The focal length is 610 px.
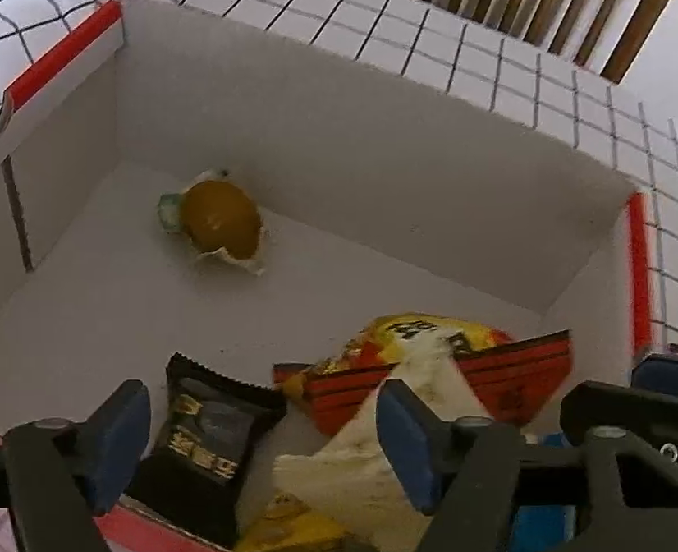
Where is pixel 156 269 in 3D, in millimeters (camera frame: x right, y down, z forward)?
(-94, -3, 307)

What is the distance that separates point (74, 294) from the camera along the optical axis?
11.25 inches

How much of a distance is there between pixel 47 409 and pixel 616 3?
3.564 ft

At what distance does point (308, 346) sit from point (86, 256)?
123mm

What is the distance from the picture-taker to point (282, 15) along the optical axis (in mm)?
484

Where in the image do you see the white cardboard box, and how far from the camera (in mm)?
[354, 126], 298 mm

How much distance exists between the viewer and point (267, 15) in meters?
0.48

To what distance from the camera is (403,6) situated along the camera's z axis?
0.53m

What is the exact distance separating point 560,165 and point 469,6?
0.95m

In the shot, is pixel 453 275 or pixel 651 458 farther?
pixel 453 275

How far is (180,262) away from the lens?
0.31 meters

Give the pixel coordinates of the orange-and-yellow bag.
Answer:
[394,339]

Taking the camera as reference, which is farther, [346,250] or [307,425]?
[346,250]

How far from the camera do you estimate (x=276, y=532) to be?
212 millimetres

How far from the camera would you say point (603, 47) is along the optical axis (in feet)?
3.34

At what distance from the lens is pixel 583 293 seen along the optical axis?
0.30 m

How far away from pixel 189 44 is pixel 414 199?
140 millimetres

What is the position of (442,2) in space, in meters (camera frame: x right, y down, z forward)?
(0.211, -0.522, 1.098)

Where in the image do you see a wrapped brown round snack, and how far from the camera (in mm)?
[222,217], 303 mm

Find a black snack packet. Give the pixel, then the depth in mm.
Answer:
(202, 443), 229 mm

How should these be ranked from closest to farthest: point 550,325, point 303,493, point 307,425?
point 303,493 < point 307,425 < point 550,325
